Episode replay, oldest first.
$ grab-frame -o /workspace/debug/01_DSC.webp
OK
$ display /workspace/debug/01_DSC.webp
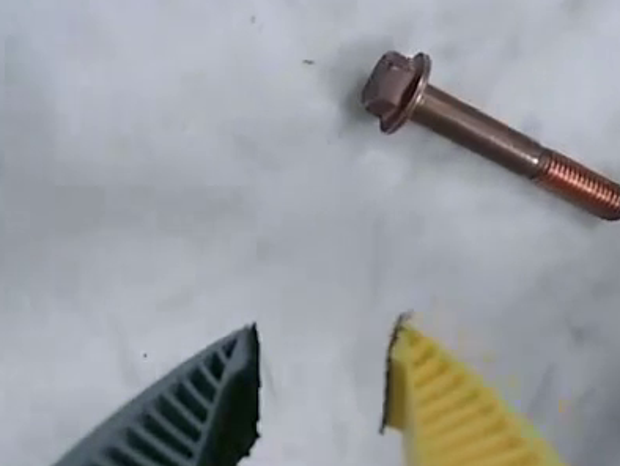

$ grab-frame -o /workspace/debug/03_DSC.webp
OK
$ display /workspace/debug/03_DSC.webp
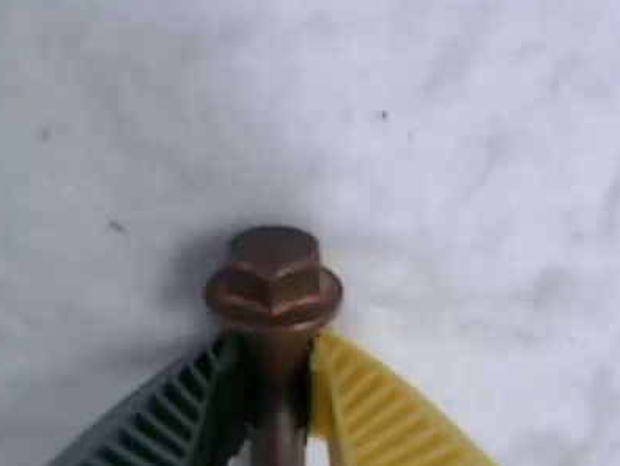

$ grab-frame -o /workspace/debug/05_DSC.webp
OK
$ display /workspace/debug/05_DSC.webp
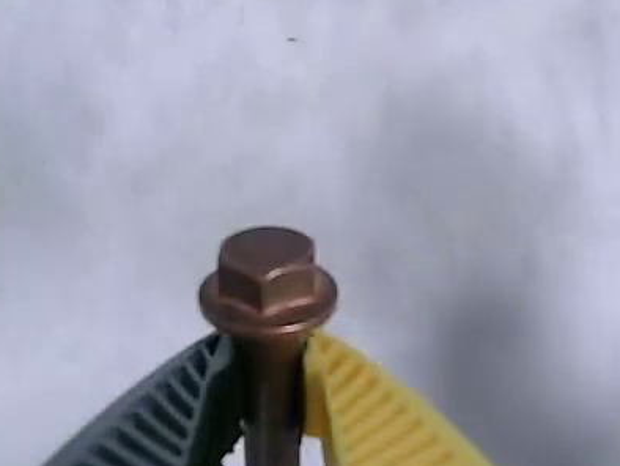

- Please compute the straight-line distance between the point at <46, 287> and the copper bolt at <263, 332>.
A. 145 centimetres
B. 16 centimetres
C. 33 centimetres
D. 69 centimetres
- B
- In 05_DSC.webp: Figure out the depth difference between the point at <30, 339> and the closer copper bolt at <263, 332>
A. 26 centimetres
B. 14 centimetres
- B
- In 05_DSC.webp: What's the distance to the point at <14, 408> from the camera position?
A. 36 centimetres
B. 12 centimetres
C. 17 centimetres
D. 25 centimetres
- D
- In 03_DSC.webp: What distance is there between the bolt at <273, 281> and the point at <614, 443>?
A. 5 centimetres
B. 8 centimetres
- B
